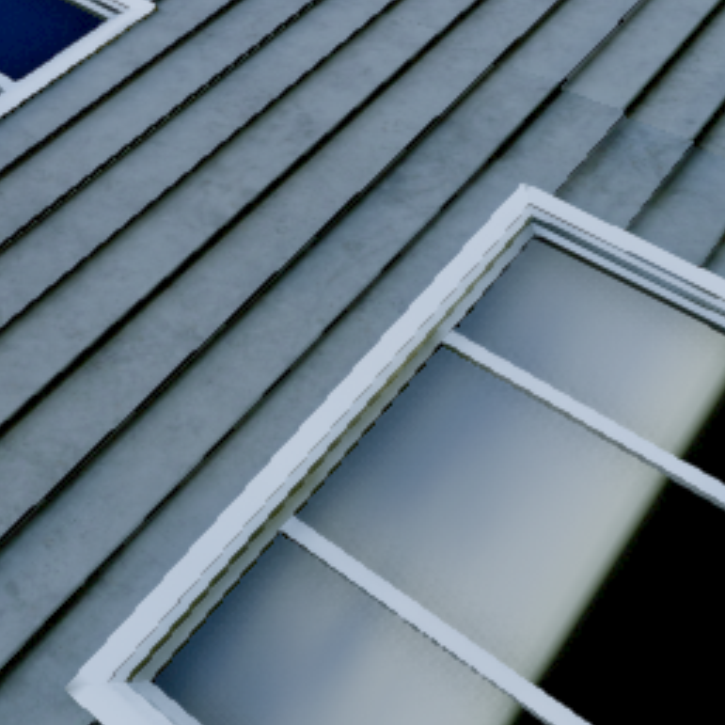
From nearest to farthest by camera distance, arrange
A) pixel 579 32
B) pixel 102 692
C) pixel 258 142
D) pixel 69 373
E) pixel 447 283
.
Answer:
pixel 102 692
pixel 69 373
pixel 447 283
pixel 258 142
pixel 579 32

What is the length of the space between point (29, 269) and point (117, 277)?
272mm

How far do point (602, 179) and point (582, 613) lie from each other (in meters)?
1.45

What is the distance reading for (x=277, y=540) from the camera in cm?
227

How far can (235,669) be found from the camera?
6.80 ft

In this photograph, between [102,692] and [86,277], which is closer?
[102,692]

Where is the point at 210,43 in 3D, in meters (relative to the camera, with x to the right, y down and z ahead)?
(-0.57, -1.17, 3.34)

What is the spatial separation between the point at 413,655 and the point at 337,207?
55.5 inches

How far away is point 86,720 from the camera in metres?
1.94

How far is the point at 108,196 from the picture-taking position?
113 inches

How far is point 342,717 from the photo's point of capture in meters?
2.02

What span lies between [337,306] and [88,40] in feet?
5.10

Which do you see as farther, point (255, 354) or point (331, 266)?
point (331, 266)

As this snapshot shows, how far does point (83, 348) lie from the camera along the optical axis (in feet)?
8.27

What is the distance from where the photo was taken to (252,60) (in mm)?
3295

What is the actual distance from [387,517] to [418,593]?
215 millimetres

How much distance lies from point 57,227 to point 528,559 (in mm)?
1737

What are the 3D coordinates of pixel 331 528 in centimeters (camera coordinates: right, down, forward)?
(-8, 43, 229)

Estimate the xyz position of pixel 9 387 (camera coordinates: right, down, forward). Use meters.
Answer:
(-0.98, 0.07, 2.44)

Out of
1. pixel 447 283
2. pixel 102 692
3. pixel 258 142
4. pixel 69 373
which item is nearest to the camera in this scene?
pixel 102 692

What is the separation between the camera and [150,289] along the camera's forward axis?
265cm

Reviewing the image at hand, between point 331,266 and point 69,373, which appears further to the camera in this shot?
point 331,266

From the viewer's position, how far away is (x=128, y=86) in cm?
321
